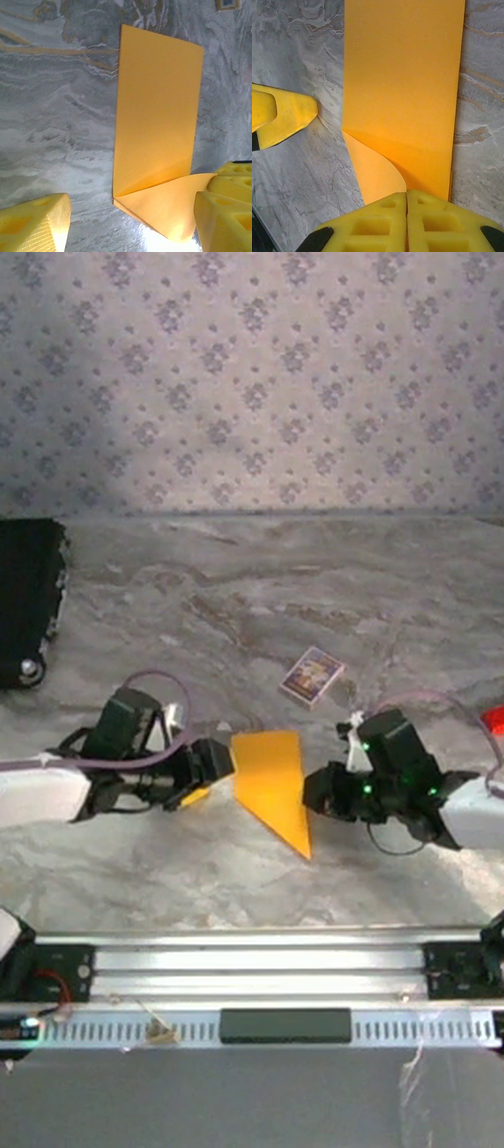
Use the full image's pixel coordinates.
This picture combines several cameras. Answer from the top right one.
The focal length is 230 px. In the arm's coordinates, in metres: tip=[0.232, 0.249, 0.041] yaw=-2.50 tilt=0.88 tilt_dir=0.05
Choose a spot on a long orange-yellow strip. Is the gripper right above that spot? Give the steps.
Long orange-yellow strip: at (404, 61)
Where the gripper would land: (443, 188)
Gap right in the picture ≈ -0.022 m
Gap up in the picture ≈ 0.064 m
Picture right, in the arm's axes = (cos(yaw), sin(yaw)) = (cos(-2.50), sin(-2.50)) = (-0.801, -0.598)
Picture up, in the arm's axes = (-sin(yaw), cos(yaw)) = (0.598, -0.801)
Move = gap right * picture right + gap up * picture up = -0.022 * (-0.801, -0.598) + 0.064 * (0.598, -0.801) = (0.056, -0.038) m
New position = tip + move = (0.232, 0.249) + (0.056, -0.038) = (0.288, 0.211) m
Length of the move = sqrt(0.056^2 + (-0.038)^2) = 0.068 m
Lined up (within 0.02 m)? 0.068 >= 0.02, so no
